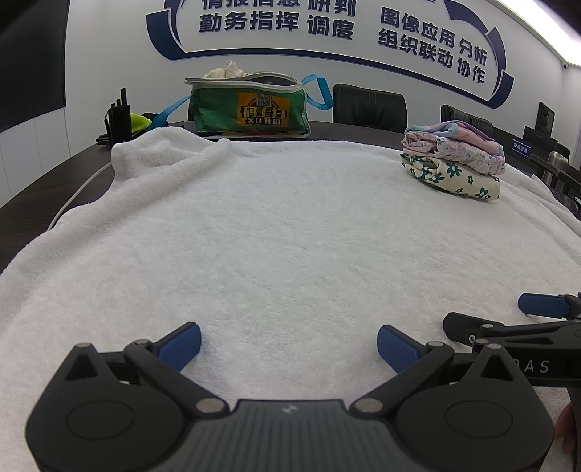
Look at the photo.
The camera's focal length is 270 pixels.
Along the camera's viewing axis, point column 289, row 188 is 0.333 metres out.
Point column 422, row 86 appears at a camera distance of 2.083 metres.
Seen from the camera, point column 430, row 107 lies at a depth of 2.220 metres.
Comparing how far point column 433, row 337 and point column 343, row 74 are from the camera, the nearer is point column 433, row 337.
Point column 136, row 140 and point column 520, row 309 differ in depth, and the closer of them is point column 520, row 309.
